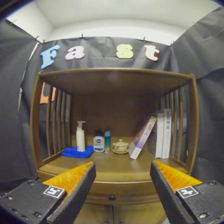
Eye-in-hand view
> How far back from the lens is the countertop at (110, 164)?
That's 43.5 centimeters.
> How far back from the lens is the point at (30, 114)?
That's 32.1 centimeters.
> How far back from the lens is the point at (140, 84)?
That's 45.1 centimeters.
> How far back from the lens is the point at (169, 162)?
That's 39.9 centimeters.
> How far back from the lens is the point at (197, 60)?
That's 77.6 centimeters.
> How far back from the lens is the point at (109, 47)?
That's 117.4 centimeters.
